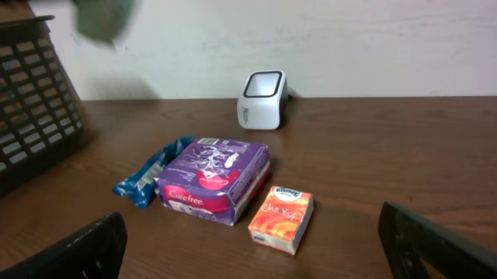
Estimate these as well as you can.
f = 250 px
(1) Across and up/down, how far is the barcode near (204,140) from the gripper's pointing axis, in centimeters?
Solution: Aligning the claw with the barcode near (204,140) in the gripper's own frame takes 6.8 cm left and 9.7 cm down.
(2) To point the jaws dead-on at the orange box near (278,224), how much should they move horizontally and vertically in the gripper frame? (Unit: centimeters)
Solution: To line the gripper up with the orange box near (278,224) in its own frame, it should move 3.4 cm right and 12.6 cm down.
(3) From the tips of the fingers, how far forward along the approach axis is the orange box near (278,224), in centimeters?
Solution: The orange box near (278,224): 13.7 cm.
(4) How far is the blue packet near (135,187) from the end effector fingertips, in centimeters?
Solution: Around 31.9 cm, I'd say.
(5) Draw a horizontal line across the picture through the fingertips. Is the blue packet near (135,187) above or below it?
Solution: The blue packet near (135,187) appears above the fingertips in the picture.
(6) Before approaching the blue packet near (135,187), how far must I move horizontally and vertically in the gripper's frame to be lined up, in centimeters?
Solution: Move the gripper 16.4 cm left and 14.6 cm down.
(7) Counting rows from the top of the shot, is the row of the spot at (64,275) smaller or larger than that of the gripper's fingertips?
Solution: The row number is larger for the spot at (64,275).
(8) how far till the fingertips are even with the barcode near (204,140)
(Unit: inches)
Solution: About 11.3 in, forward only.
